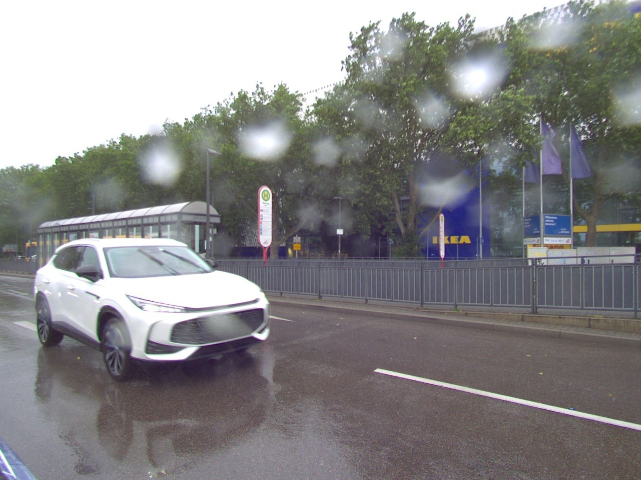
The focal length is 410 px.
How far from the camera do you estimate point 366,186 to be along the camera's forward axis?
31.6 m

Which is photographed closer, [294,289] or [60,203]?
[294,289]

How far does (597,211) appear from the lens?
3263 cm

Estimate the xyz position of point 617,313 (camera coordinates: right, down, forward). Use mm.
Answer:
(4671, 1124, 6456)

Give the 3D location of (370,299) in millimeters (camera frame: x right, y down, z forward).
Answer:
(1147, 1334, 9507)

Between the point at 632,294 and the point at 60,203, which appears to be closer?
the point at 632,294

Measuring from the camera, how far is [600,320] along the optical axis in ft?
21.1

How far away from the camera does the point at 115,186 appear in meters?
54.8

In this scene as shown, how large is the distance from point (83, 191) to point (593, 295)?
64.7 metres

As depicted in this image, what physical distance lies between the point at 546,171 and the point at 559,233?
448cm

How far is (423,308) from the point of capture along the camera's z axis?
8.44m

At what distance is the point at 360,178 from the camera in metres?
31.3

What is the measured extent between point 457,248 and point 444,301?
4527cm

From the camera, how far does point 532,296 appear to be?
7.14 m

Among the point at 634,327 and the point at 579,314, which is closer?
the point at 634,327

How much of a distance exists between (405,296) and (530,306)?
2.46 m

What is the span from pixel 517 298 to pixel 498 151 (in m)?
24.7

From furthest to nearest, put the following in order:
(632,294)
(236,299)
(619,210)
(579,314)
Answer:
(619,210)
(579,314)
(632,294)
(236,299)

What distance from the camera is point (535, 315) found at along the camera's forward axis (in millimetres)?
7029

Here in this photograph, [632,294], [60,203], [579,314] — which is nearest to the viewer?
[632,294]

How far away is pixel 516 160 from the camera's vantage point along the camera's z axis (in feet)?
88.2

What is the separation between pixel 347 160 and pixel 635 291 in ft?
84.3

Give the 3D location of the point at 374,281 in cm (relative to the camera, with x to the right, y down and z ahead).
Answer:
(122, 92, 937)
